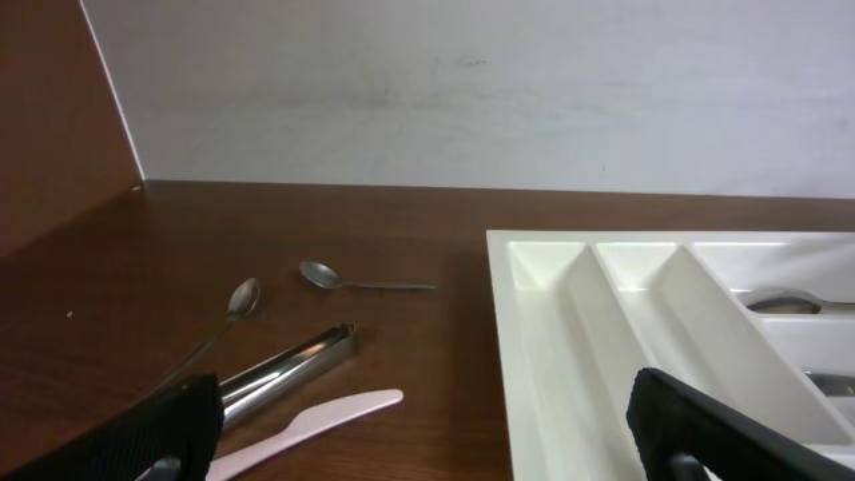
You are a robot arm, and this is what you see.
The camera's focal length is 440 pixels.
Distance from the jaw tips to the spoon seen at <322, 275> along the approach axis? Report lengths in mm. Approx. 293 mm
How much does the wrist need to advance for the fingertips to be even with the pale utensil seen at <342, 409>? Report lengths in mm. Approx. 144 mm
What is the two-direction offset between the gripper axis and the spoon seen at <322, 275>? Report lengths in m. Left: 0.103 m, then down: 0.143 m
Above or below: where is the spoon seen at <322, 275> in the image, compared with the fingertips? Above
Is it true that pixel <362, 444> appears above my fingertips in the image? No
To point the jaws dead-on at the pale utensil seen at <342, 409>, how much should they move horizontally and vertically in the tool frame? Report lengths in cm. Left: 5.8 cm, then down: 16.1 cm
